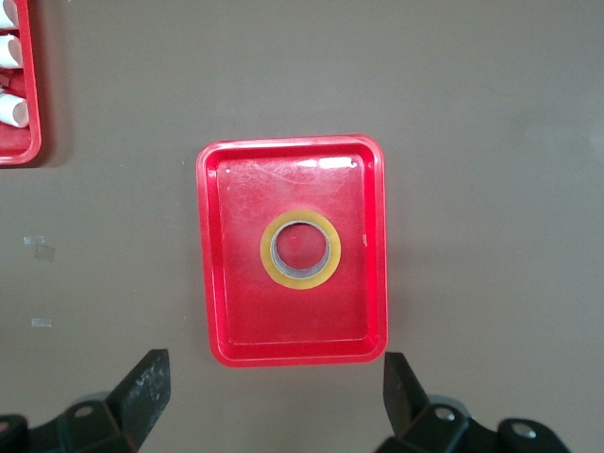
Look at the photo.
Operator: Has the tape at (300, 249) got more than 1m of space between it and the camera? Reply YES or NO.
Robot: NO
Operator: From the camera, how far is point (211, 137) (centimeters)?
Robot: 54.3cm
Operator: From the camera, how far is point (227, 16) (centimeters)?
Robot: 52.6cm
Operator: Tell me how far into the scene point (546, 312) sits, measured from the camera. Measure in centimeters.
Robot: 56.3cm
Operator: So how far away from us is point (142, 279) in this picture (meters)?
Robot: 0.566m
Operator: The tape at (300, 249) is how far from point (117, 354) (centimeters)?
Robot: 33.8cm
